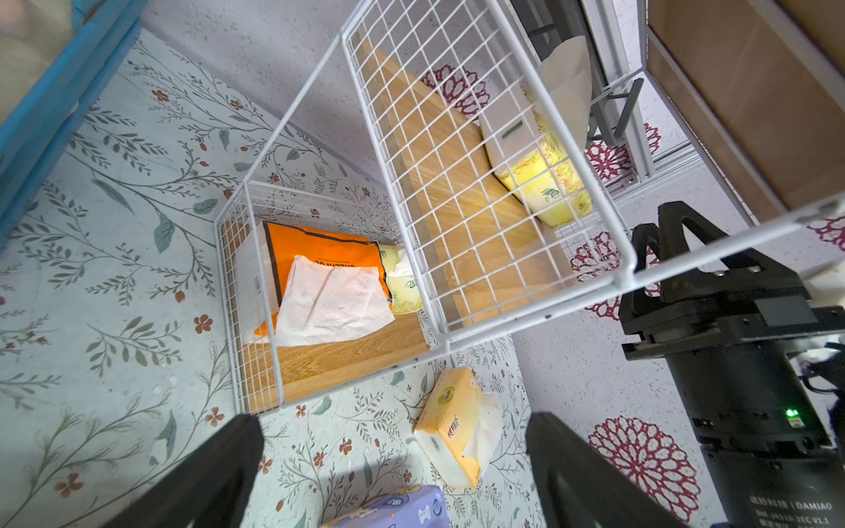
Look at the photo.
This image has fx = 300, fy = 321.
the purple tissue box located at <415, 507> left-right offset from the jaws ... right: 1.4 cm
Camera frame vertical offset sign from the tool axis for the purple tissue box located at <415, 507> ... down
forward distance from fingertips along the approach axis to the purple tissue box located at <415, 507> ... 10.2 cm
